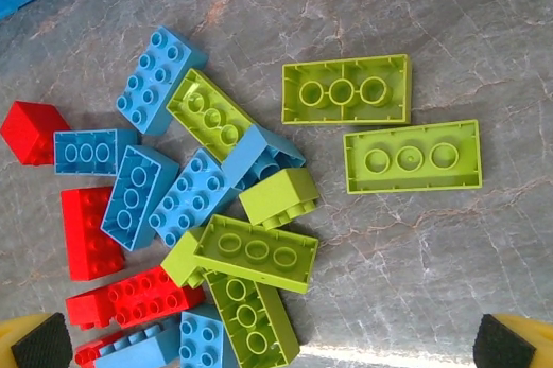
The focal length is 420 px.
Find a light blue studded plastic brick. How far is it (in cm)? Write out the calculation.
Position in the image: (149, 172)
Edges: (121, 245), (154, 151)
Size in the image = √((154 - 121)² + (245 - 151)²) = 100 px
True size ≈ 6.7 cm
Depth = focal length · true size / size in the image = 420 · 6.7 / 100 = 28.1 cm
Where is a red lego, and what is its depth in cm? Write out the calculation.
Position in the image: (30, 124)
Edges: (19, 161), (47, 104)
Size in the image = √((47 - 19)² + (161 - 104)²) = 64 px
True size ≈ 4.9 cm
Depth = focal length · true size / size in the image = 420 · 4.9 / 64 = 32.2 cm
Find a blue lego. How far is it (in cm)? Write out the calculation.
Position in the image: (170, 55)
Edges: (133, 124), (184, 39)
Size in the image = √((184 - 133)² + (124 - 39)²) = 99 px
True size ≈ 6.4 cm
Depth = focal length · true size / size in the image = 420 · 6.4 / 99 = 27.2 cm
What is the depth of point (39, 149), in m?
0.307
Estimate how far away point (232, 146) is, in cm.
25.1
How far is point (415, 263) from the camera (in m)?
0.217
